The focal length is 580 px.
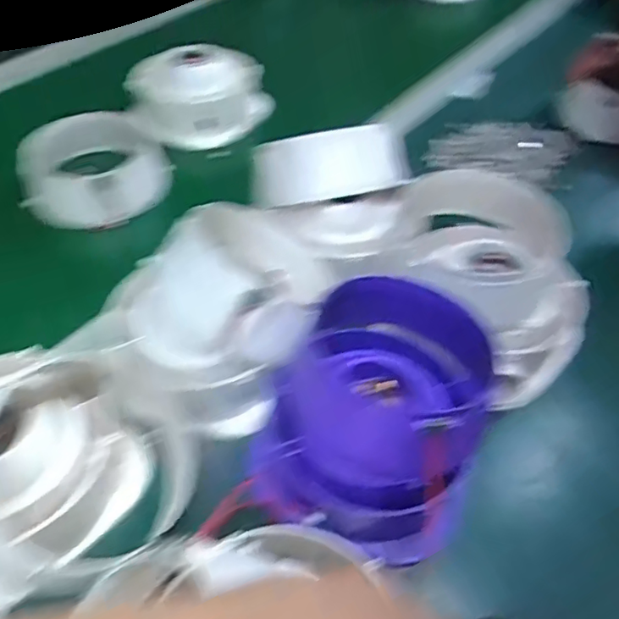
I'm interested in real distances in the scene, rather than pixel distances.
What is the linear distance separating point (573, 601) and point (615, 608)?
0.061m

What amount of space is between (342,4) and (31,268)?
70.3cm

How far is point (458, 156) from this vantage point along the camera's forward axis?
618 mm

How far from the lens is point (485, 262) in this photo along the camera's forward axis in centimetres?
43.4

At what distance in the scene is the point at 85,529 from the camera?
0.347m

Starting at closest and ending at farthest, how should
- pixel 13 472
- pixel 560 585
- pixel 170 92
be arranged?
pixel 13 472 < pixel 170 92 < pixel 560 585

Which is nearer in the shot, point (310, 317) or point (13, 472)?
point (13, 472)

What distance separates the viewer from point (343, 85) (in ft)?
3.561

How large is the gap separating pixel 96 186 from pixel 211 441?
28.5 cm

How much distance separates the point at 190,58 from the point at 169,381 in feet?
1.356

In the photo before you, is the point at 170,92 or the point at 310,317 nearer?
the point at 310,317

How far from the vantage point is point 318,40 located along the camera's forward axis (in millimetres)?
1070

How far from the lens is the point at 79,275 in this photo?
2.830 feet

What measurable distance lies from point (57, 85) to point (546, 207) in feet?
2.098

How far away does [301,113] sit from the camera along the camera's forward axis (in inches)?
44.95

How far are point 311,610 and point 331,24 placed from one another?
1.105m

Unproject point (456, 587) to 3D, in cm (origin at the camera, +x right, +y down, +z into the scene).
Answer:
(27.1, 51.2, 107.7)

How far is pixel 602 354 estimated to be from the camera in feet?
2.481

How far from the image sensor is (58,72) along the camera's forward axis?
0.742 metres

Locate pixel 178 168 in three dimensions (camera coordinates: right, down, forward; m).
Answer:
(-0.141, -0.152, 0.622)

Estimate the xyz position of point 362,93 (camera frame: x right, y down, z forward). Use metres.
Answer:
(0.097, -0.395, 1.068)

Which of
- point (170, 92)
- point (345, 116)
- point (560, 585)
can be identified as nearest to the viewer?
point (170, 92)

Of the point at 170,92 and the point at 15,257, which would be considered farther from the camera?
the point at 15,257
